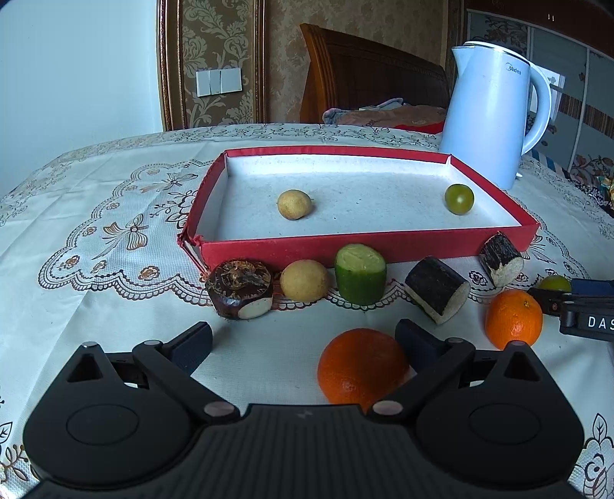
If a wiper moved rightward across the whole photo, which would it pass later, the green grape at (459, 196) or the small tan round fruit at (292, 203)?
=> The green grape.
Which side of the pale blue kettle, left or right in the camera view, faces away from the small tan round fruit at (292, 203)?
=> Right.
Could the gripper sweep through the whole left half of the photo and hit the part of the patterned cloth at (92, 262)?
=> Yes.
